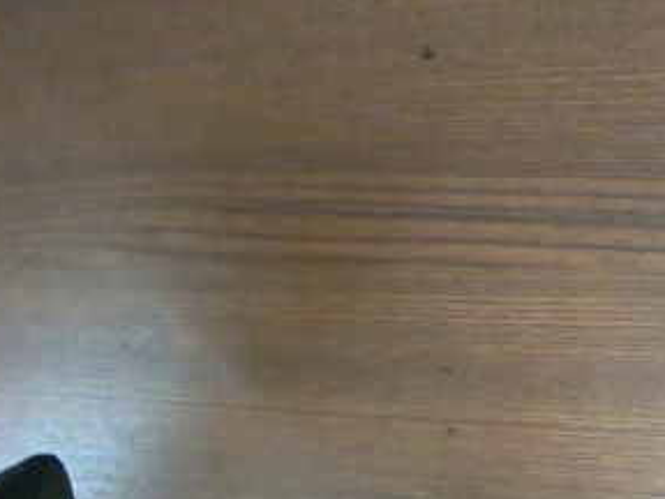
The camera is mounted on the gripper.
Input: How far away from the viewer does the spot at pixel (176, 144) sit? No need to be exact.
Output: 339mm
Input: Estimate the distance that separates the spot at pixel (573, 407) and the spot at pixel (654, 68). No need to be exact.
Output: 138mm
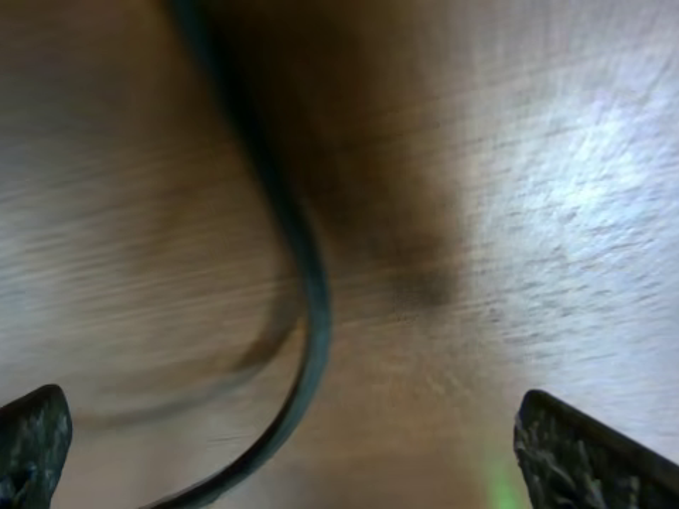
Input: How far away from the viewer does the spot at pixel (338, 439) sit? No need to be exact.
Output: 150mm
Input: Estimate the distance that separates the spot at pixel (464, 235) and the spot at pixel (446, 355). No need to be exact.
Output: 40mm
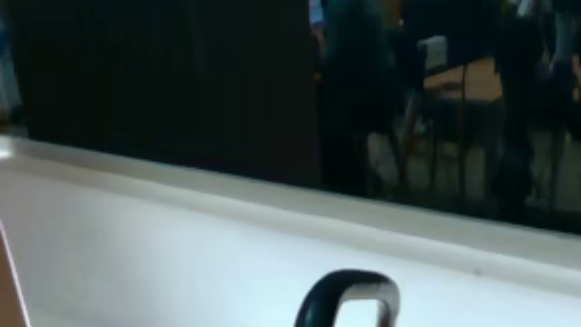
Input: How far away from the viewer does the spot at pixel (58, 62) sit? No need to be exact.
Output: 1040mm
Input: Estimate the distance that separates the spot at pixel (203, 89) and the spot at pixel (58, 62). No need to be exact.
Output: 246mm
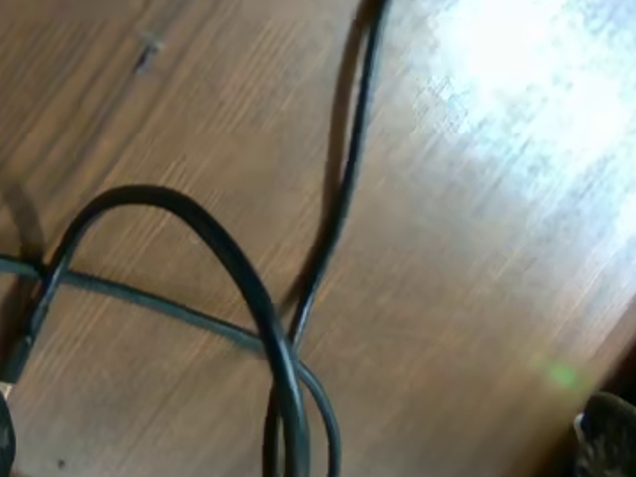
Input: How far away from the viewer does the spot at pixel (341, 36) sit? No need to be exact.
Output: 214mm
Input: Estimate the distance that separates the spot at pixel (236, 153) and the spot at pixel (523, 242). No need to be exact.
Output: 153mm
